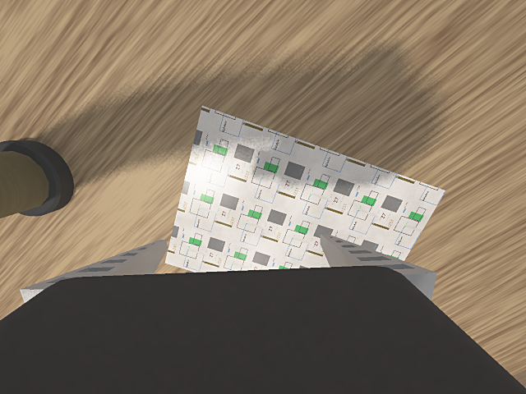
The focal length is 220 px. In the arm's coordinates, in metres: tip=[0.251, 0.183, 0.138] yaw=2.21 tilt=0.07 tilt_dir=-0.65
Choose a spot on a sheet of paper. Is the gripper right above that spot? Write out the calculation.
Sheet of paper: pixel (286, 201)
Where the gripper would land: (257, 190)
Error right in the picture ≈ 0.036 m
Error up in the picture ≈ -0.014 m
Picture right, in the arm's axes = (cos(yaw), sin(yaw)) = (cos(2.21), sin(2.21)) = (-0.597, 0.803)
Picture up, in the arm's axes = (-sin(yaw), cos(yaw)) = (-0.803, -0.597)
Move = error right × picture right + error up × picture up = 0.036 × (-0.597, 0.803) + (-0.014) × (-0.803, -0.597) = (-0.010, 0.037) m
Target = tip + move = (0.251, 0.183) + (-0.010, 0.037) = (0.241, 0.220) m
Length of the move = √((-0.010)² + 0.037²) = 0.038 m
Lined up (within 0.02 m)? 0.038 ≥ 0.02, so no
